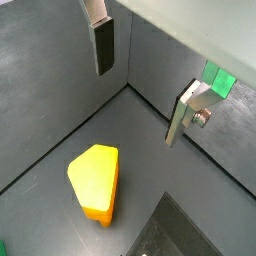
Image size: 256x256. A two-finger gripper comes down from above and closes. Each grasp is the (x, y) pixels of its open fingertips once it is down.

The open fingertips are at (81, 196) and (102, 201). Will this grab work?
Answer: No

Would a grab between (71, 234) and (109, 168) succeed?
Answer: No

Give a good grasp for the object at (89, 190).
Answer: [[68, 200], [127, 166]]

